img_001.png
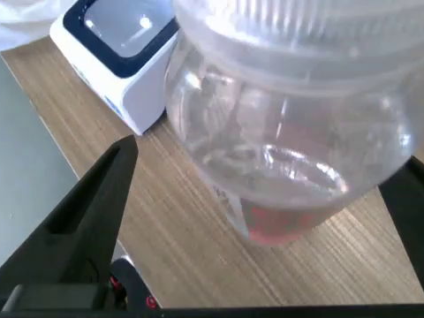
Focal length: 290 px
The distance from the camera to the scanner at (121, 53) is 209 millimeters.
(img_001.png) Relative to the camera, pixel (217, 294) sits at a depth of 197 millimeters.
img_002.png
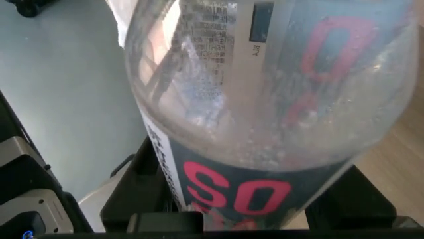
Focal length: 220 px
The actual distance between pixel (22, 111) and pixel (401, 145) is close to 1620 millimeters.
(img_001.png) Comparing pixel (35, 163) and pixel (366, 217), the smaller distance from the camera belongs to pixel (366, 217).
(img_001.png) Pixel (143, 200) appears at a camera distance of 229 millimeters.
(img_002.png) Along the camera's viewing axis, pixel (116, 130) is 1286 millimeters out.
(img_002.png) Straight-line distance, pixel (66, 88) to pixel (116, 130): 418 millimeters.
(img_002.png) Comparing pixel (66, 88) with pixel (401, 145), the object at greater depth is pixel (66, 88).
